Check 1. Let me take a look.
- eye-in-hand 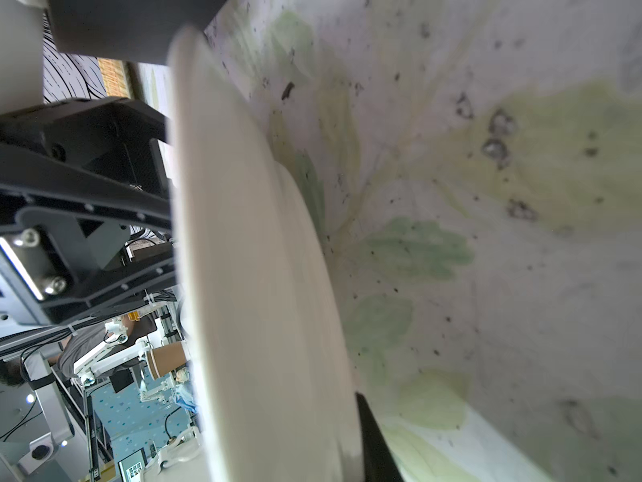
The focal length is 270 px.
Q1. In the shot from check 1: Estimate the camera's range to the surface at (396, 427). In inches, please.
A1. 5

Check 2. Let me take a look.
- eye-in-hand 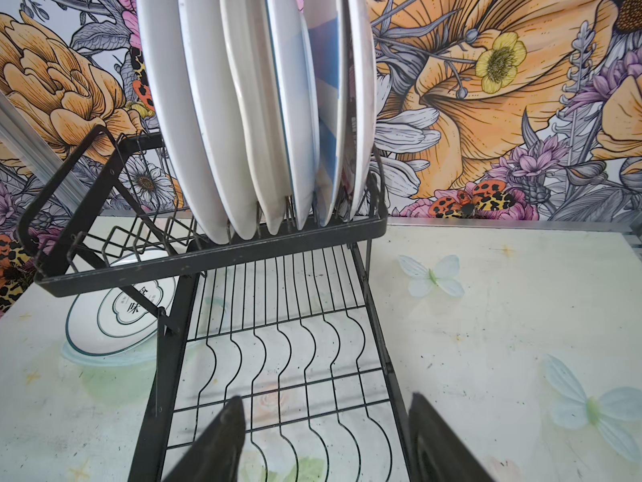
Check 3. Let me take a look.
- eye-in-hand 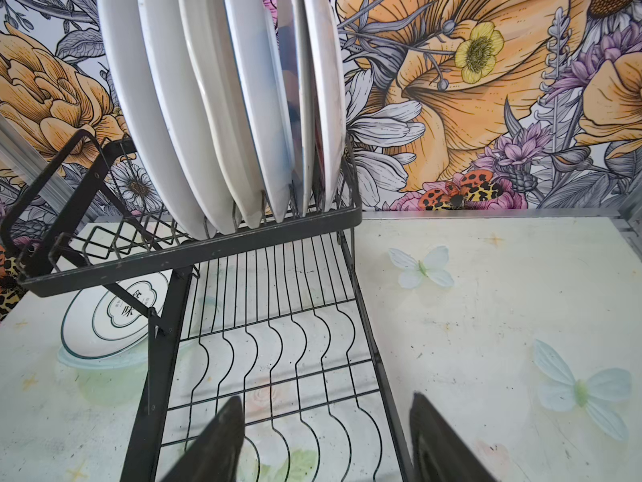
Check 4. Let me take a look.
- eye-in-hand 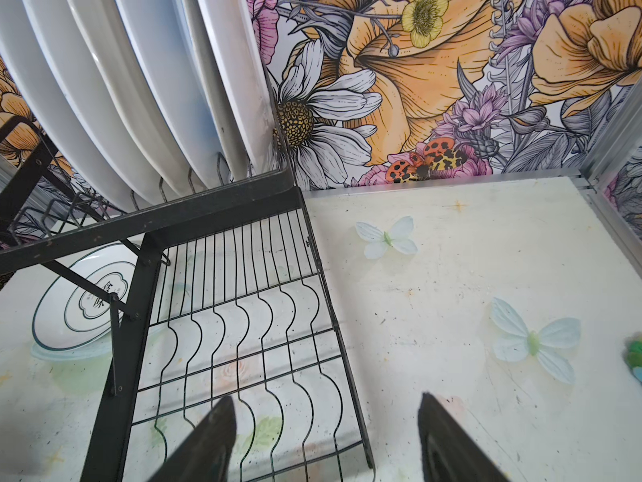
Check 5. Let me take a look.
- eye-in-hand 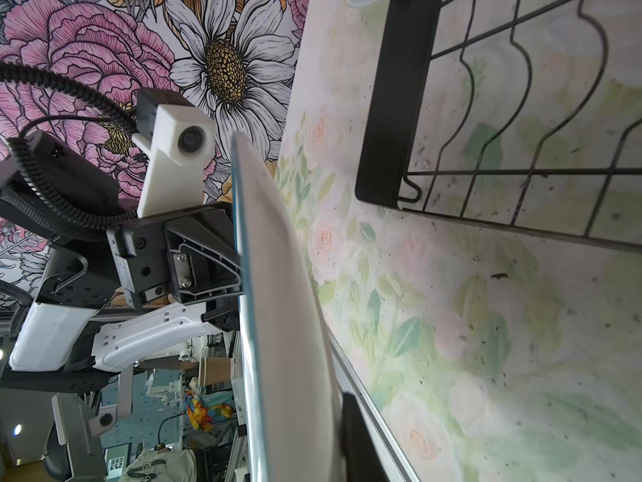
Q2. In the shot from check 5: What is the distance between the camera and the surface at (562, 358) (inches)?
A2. 6

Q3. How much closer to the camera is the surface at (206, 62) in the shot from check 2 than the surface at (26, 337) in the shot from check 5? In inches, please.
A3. 7

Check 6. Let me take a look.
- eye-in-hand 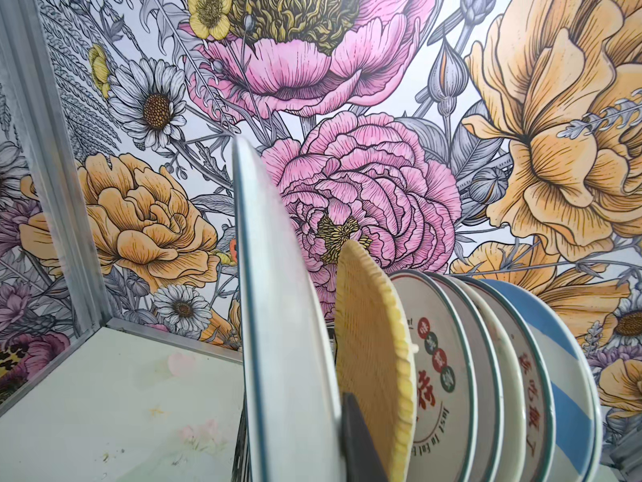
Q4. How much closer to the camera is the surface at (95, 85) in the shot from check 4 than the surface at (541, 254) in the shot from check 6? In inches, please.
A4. 10

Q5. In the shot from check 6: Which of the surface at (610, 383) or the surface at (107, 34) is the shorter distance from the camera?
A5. surface at (107, 34)

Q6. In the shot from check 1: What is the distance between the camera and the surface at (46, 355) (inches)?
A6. 24

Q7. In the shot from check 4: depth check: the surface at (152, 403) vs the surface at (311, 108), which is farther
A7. surface at (311, 108)

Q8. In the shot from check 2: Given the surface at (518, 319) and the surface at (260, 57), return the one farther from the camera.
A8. surface at (518, 319)

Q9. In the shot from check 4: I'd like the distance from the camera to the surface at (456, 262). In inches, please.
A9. 16

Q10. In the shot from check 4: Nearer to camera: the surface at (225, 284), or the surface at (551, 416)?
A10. surface at (551, 416)

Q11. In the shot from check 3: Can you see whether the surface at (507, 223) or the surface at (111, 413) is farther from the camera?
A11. surface at (507, 223)

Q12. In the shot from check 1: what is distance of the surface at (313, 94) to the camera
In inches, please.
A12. 5

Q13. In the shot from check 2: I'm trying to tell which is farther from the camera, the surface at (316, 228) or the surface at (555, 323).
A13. surface at (555, 323)

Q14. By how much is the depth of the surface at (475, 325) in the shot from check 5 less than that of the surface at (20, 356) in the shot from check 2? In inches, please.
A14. 9

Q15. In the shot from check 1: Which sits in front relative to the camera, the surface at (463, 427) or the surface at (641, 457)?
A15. surface at (641, 457)

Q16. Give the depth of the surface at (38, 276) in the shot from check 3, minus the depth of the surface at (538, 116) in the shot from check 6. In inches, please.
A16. -5

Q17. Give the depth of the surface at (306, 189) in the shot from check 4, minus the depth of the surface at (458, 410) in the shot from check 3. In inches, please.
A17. 11

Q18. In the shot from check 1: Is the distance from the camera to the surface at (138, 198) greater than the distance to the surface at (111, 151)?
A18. no

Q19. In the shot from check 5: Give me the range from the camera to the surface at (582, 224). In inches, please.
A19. 6

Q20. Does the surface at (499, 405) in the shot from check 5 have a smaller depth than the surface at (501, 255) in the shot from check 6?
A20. yes

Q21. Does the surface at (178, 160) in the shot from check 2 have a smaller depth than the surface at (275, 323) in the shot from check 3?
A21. yes

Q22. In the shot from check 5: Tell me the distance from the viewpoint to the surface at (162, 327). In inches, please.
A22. 16

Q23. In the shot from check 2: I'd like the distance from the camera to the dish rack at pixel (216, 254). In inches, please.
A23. 8

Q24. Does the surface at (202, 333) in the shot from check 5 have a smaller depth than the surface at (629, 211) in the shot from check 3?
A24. yes

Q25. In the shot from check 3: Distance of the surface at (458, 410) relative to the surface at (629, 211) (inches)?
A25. 20

